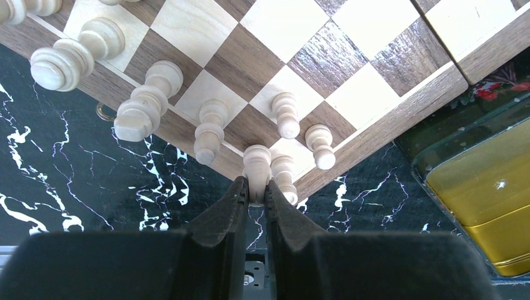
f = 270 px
### What's the remaining forward stroke to the board at [352, 53]?
[A] 25mm
[B] 42mm
[C] 72mm
[D] 121mm
B

### Determine whether the board at [352, 53] is positioned to the right of the gripper in the frame.
[A] Yes
[B] No
A

